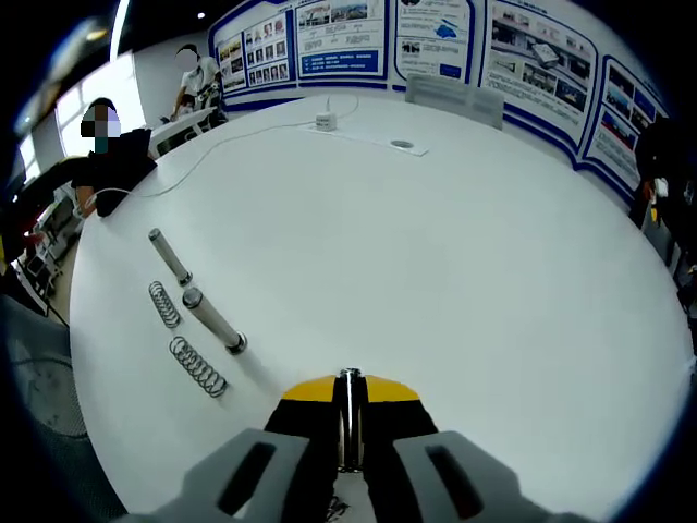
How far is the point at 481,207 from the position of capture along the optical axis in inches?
9.37

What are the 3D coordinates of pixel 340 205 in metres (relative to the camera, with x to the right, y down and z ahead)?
(-0.013, -0.067, 0.231)

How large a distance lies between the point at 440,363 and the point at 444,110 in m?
0.993

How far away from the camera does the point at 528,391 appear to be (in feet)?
0.347

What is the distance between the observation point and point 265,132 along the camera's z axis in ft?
1.466

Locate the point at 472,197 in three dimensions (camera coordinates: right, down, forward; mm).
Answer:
(150, -91, 251)

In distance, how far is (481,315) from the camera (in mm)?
147

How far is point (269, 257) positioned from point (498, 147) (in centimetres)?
58.3

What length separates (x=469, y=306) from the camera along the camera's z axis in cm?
15.3

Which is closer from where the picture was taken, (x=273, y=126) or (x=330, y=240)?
(x=330, y=240)

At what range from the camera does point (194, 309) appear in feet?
0.296

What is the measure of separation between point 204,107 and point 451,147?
2.647 metres

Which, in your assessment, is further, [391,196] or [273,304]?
[391,196]

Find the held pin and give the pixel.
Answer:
(349, 430)

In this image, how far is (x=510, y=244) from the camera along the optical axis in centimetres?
19.7

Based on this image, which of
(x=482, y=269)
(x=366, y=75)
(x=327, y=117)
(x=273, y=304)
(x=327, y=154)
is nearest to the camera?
(x=273, y=304)

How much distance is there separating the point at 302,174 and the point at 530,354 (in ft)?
1.033

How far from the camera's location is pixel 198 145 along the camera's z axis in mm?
465
